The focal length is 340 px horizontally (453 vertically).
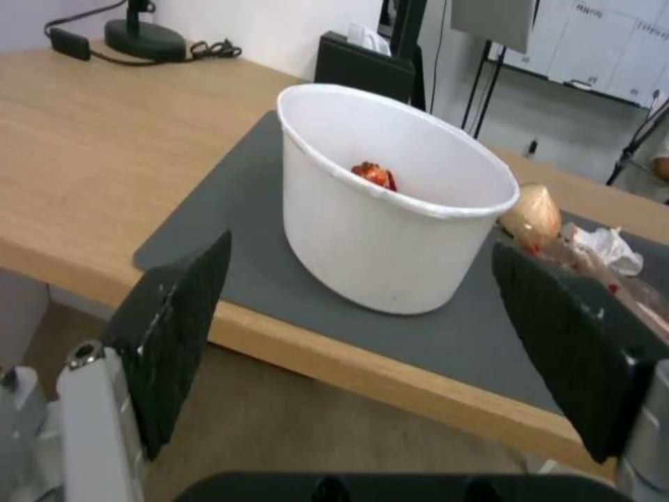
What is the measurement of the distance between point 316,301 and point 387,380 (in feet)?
0.255

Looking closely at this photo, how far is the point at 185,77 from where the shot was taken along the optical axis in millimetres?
628

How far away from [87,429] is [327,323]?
0.734 ft

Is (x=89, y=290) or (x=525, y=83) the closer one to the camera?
(x=89, y=290)

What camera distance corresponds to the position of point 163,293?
0.090 m

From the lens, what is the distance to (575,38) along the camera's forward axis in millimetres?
2403

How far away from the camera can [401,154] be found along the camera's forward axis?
423 mm

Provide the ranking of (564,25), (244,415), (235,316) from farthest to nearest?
(564,25), (244,415), (235,316)

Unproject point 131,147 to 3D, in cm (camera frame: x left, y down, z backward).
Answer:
(24.5, -9.4, -40.8)

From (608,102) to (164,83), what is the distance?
3.278m

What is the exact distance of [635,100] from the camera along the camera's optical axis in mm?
2509

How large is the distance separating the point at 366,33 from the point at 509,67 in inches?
90.29

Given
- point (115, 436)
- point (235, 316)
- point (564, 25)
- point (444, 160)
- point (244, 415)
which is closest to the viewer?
point (115, 436)

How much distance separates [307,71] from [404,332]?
660mm

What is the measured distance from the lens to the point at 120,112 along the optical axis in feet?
1.528

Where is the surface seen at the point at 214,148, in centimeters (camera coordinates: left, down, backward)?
(15.9, -10.4, -45.5)

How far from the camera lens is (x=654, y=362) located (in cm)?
7.3

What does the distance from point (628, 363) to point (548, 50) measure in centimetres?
301.3

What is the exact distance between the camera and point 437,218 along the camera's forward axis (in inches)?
9.80

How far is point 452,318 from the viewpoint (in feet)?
1.036

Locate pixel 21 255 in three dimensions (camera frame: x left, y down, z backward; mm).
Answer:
(253, 3, -272)

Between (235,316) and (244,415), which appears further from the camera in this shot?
(244,415)

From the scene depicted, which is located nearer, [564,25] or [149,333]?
[149,333]
